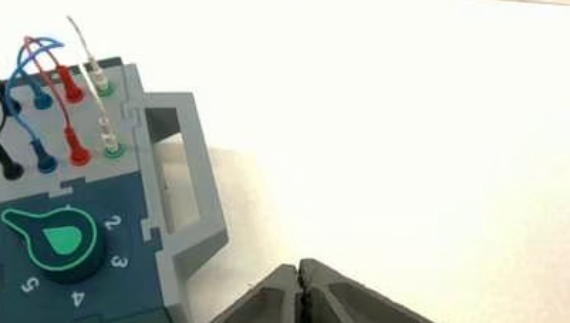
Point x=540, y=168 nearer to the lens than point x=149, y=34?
yes

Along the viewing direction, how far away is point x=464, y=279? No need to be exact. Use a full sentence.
Point x=464, y=279 lies at roughly 0.45 m from the camera.

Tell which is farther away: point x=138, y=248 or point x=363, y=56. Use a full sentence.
Between point x=138, y=248 and point x=363, y=56, the one lying at greater depth is point x=363, y=56.

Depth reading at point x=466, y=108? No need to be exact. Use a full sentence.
The depth at point x=466, y=108 is 0.53 m.

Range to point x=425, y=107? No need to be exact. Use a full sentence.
Measured from the camera, point x=425, y=107 is 0.53 m away.

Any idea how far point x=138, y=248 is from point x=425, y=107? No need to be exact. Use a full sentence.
Measured point to point, point x=138, y=248 and point x=425, y=107 are 0.29 m apart.

